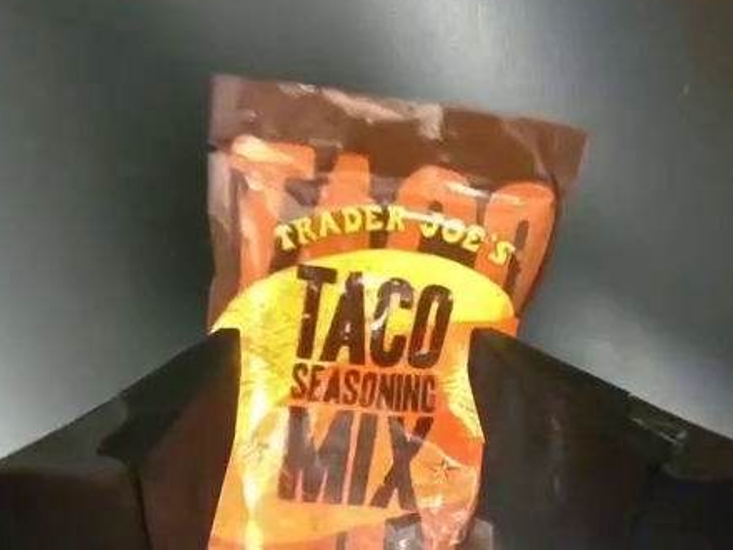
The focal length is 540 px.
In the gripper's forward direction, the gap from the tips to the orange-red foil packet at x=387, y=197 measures 0.006 meters.
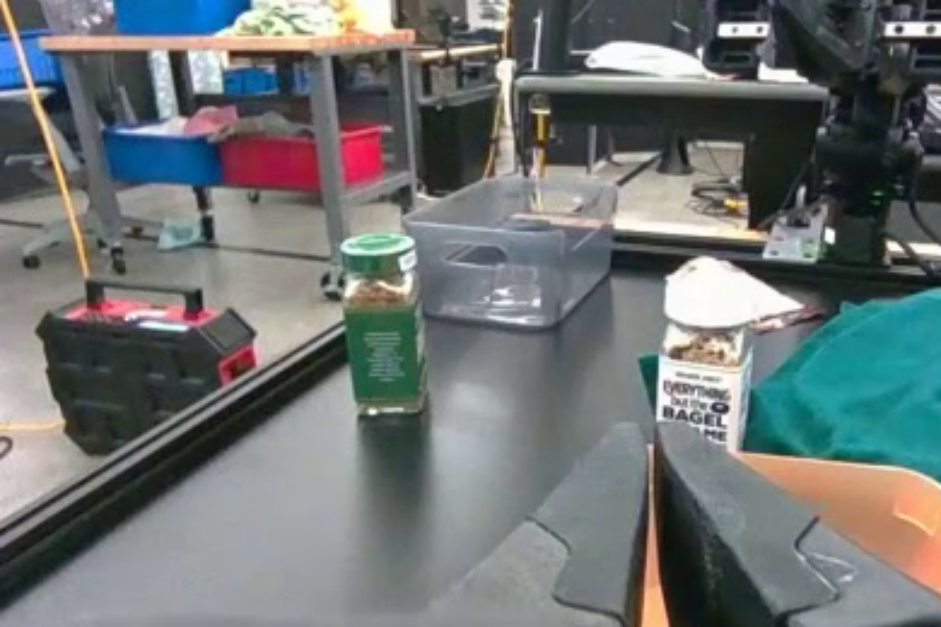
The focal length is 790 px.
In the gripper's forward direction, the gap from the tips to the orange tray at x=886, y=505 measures 0.166 meters.
